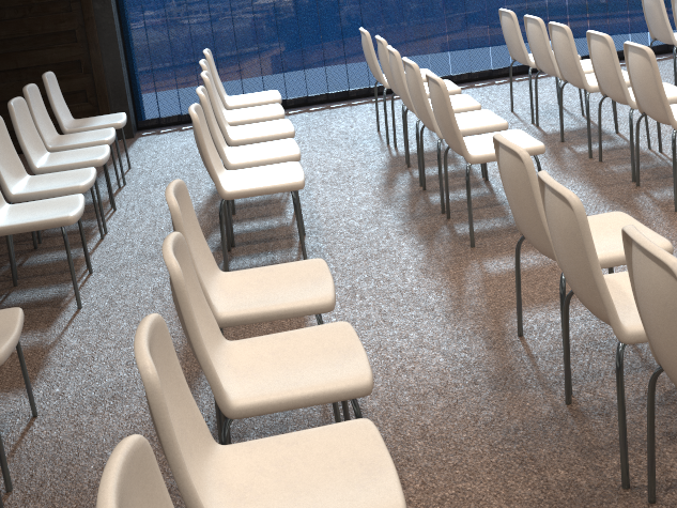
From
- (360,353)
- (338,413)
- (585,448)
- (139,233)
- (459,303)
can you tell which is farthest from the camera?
(139,233)

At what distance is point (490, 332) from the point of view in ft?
13.2

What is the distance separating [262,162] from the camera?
17.6 ft

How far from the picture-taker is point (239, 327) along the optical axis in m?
4.40

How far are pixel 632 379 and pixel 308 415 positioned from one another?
118 centimetres

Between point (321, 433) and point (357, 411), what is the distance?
26 centimetres

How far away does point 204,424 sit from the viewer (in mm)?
2499

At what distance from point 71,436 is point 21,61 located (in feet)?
18.4

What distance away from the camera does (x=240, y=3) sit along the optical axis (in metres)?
8.61

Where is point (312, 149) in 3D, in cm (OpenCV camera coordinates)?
(-20, -83, 743)

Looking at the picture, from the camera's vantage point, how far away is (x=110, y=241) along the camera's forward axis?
5.85 meters

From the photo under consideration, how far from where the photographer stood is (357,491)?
7.57 ft

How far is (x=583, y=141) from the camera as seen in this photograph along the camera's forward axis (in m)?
6.63

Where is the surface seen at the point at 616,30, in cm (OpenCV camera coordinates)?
(278, -221, 914)

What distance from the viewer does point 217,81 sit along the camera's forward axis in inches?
276

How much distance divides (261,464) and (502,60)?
7.29 metres

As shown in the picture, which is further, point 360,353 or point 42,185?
point 42,185

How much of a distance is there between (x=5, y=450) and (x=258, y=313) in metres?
1.12

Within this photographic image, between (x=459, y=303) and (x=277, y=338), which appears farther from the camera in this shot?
(x=459, y=303)

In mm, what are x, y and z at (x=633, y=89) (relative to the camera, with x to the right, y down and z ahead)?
(1694, -935, 5311)

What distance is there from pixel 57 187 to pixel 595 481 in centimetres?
347

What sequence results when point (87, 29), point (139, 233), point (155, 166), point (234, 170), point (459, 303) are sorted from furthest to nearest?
point (87, 29), point (155, 166), point (139, 233), point (234, 170), point (459, 303)

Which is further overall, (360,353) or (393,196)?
(393,196)
